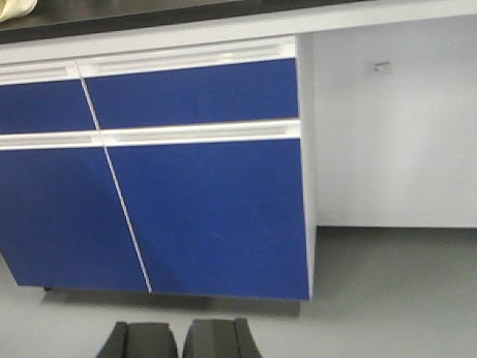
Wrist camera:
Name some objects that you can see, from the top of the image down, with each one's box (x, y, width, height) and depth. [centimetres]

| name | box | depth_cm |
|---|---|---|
| blue cabinet | [86, 59, 213, 69] | 87.3 |
| blue cabinet | [110, 140, 199, 159] | 108.2 |

